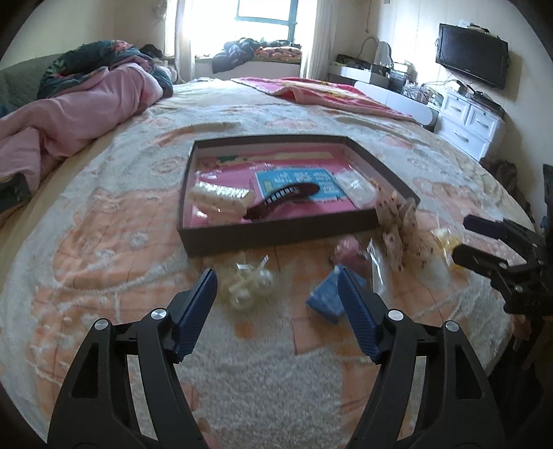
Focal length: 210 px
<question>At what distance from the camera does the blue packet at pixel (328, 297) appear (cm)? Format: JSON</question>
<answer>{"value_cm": 14.8}</answer>
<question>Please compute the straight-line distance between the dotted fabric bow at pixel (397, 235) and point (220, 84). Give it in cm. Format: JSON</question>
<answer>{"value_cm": 142.9}</answer>
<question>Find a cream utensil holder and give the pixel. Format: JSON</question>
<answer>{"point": null}</answer>
